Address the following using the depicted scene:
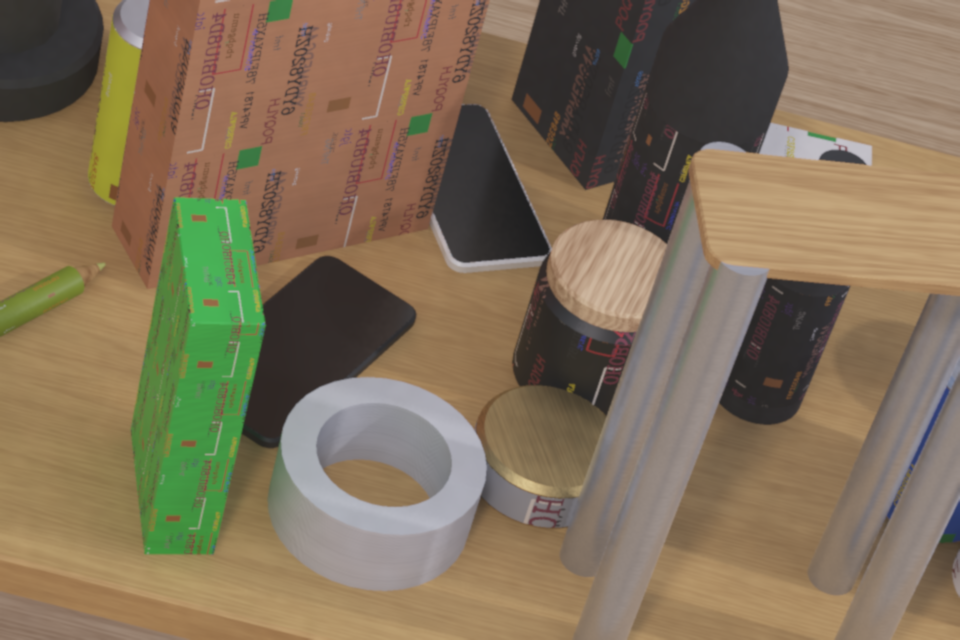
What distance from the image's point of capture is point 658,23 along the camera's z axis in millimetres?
1819

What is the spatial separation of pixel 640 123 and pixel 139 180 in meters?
0.294

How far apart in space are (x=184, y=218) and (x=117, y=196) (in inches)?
9.31

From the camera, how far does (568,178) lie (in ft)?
6.270

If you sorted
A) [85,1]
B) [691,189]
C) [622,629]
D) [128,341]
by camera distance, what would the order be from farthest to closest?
[85,1]
[128,341]
[622,629]
[691,189]

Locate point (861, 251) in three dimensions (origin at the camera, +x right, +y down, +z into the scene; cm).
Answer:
(18.4, -3.3, 144.9)

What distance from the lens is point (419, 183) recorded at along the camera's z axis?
1.813m

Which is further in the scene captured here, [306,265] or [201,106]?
[306,265]

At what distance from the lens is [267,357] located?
173.6 centimetres

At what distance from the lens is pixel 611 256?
67.89 inches

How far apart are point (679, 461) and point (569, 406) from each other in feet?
0.697

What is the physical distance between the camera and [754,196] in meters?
1.461

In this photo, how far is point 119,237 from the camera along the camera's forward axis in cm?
178.7

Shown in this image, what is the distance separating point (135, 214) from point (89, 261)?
0.139ft

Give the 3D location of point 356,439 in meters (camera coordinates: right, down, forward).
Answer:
(-0.070, 0.067, 1.693)

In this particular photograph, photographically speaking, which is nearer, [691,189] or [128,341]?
[691,189]

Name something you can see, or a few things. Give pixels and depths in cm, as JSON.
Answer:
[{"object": "box", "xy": [196, 375], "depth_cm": 152.7}, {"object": "can", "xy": [537, 452], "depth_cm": 169.0}]

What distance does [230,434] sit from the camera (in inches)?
61.60
